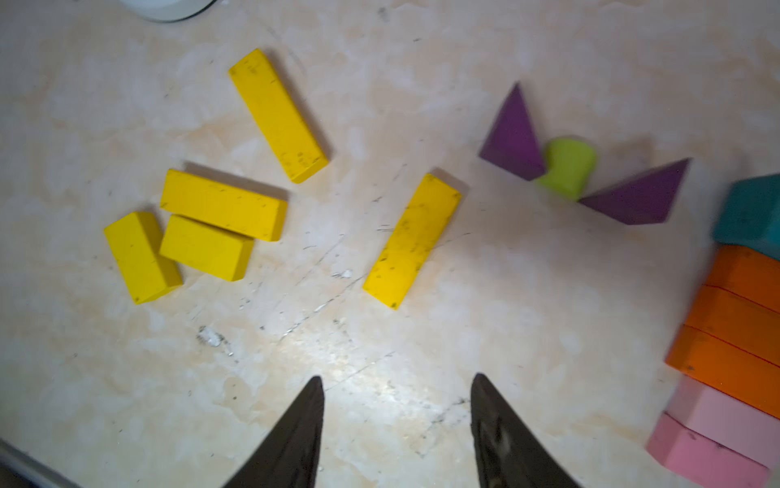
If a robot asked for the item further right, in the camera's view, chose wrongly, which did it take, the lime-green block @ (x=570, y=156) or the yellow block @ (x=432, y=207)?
The yellow block.

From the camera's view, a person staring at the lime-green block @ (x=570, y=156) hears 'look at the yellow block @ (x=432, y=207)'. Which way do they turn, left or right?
Left.

